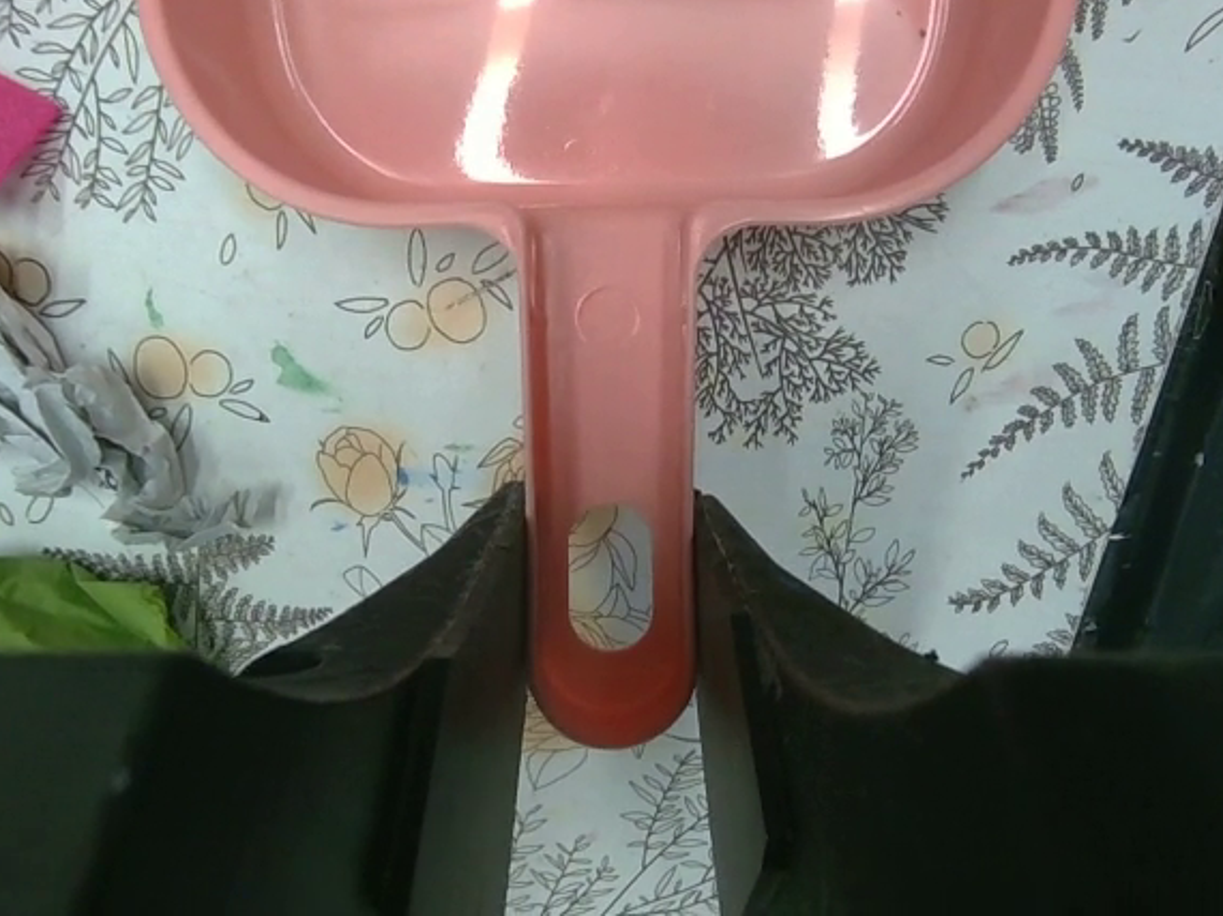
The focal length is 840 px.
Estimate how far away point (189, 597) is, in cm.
17.8
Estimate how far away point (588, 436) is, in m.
0.129
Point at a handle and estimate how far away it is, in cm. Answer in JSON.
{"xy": [606, 273], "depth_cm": 12.5}
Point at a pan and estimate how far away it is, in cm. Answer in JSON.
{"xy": [610, 78], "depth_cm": 14.8}
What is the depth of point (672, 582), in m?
0.100
